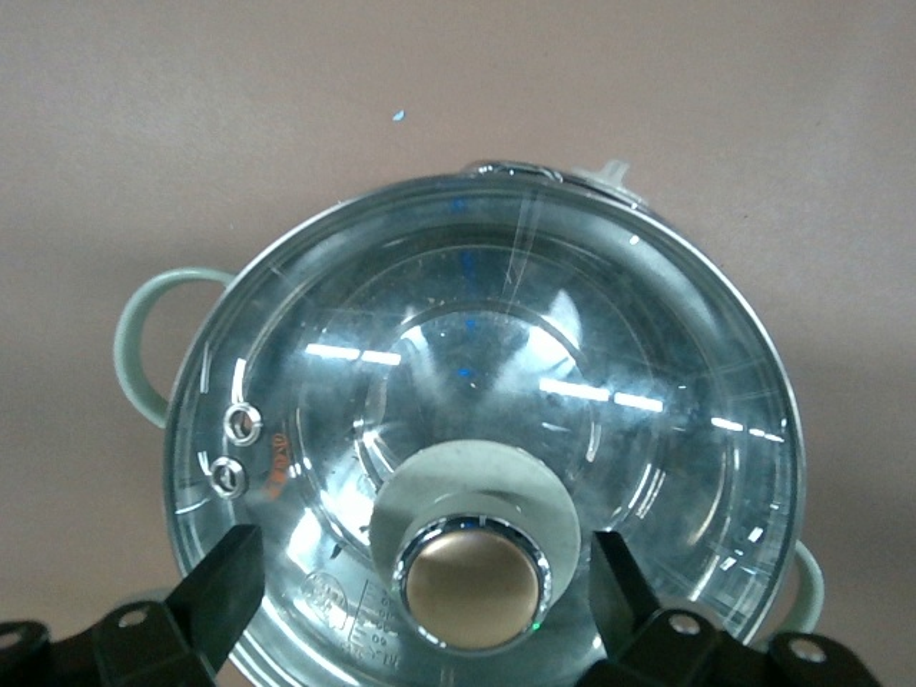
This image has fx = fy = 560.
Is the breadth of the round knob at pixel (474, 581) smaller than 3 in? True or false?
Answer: true
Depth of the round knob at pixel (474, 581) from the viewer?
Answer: Its depth is about 5.9 in.
